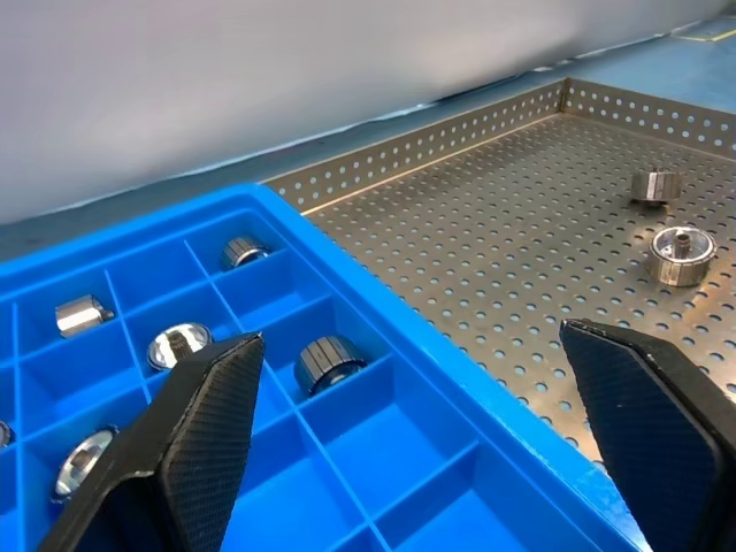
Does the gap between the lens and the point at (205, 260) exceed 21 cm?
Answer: Yep.
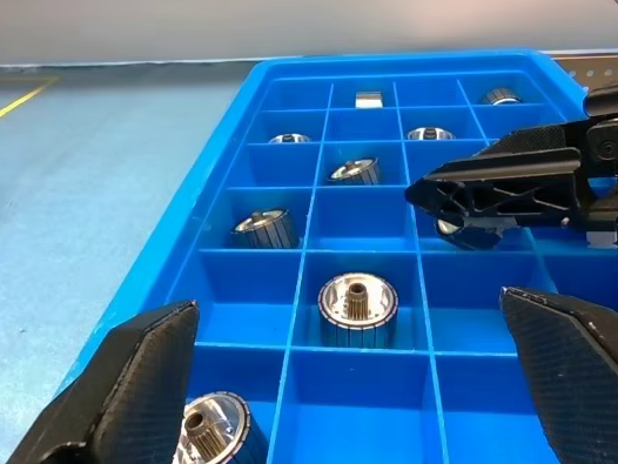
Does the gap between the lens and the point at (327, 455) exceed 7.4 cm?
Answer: Yep.
